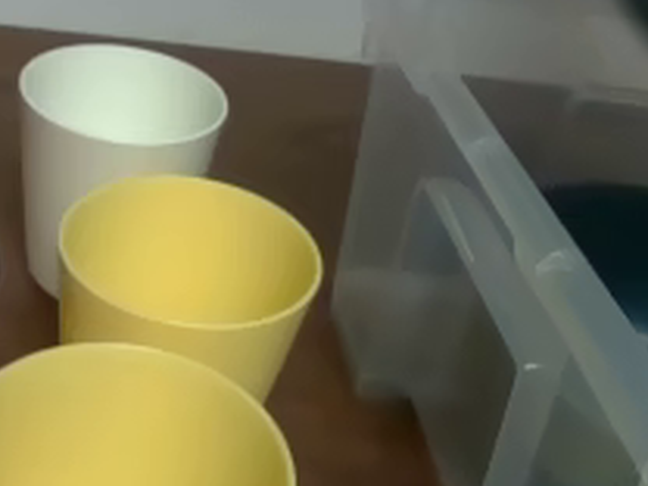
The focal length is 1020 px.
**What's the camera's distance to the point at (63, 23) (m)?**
That's 0.580 m.

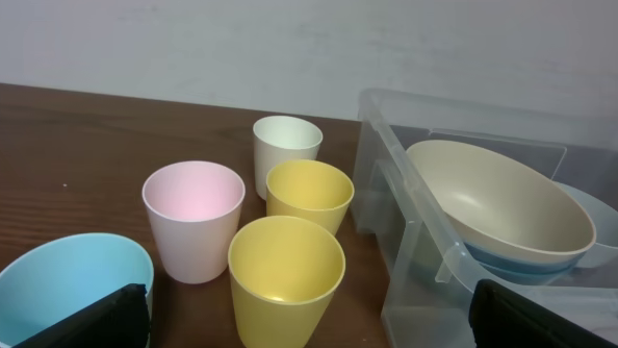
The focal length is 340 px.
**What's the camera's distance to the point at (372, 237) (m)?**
That's 0.370 m.

